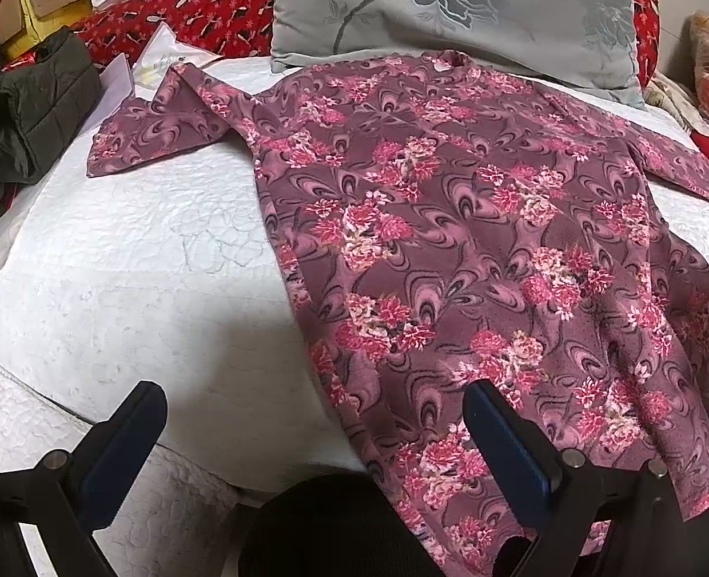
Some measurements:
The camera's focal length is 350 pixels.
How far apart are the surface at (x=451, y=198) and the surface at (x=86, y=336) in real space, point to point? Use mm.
307mm
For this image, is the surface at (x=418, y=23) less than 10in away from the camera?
no
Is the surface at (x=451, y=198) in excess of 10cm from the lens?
yes
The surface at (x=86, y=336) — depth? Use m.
0.221m
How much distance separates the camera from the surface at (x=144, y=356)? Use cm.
21.5cm
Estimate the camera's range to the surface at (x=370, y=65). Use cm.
37.2cm
